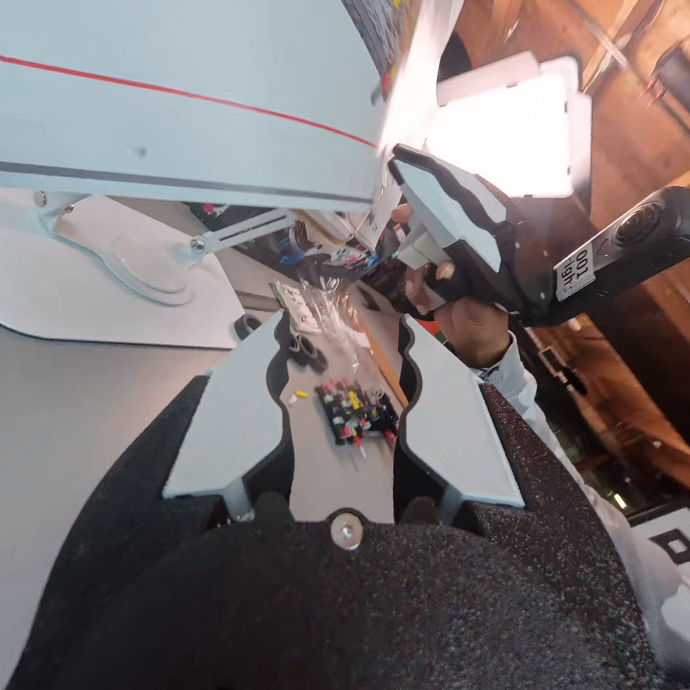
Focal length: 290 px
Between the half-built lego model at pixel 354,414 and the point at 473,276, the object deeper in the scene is the half-built lego model at pixel 354,414.
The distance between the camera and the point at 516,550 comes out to 2 inches.
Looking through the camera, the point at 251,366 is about 4 inches away.
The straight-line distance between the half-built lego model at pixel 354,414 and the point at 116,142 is 14 inches.
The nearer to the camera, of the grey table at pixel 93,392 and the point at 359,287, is the grey table at pixel 93,392.
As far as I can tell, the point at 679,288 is 120 inches from the camera.
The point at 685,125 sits 77 inches from the camera.
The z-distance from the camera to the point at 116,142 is 3 inches.
